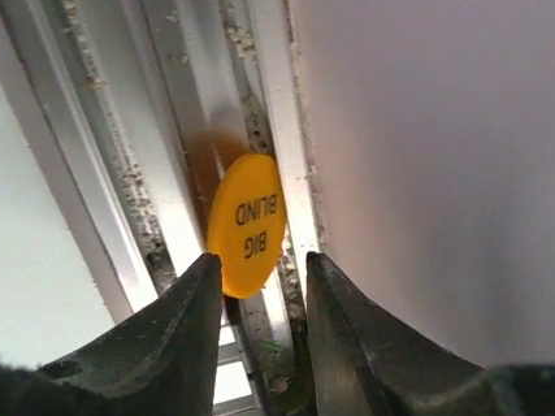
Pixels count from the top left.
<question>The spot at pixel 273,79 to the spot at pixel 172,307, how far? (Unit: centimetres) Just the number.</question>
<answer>10</answer>
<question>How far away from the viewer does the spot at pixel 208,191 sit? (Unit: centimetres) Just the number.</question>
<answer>19</answer>
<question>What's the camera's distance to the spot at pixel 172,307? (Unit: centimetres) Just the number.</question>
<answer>10</answer>
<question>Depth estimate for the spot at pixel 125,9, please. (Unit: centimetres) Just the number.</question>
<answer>13</answer>
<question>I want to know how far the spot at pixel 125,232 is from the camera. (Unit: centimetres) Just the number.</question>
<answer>16</answer>
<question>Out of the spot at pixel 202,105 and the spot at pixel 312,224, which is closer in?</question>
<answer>spot at pixel 202,105</answer>
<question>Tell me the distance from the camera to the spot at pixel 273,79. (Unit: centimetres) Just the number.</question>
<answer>18</answer>
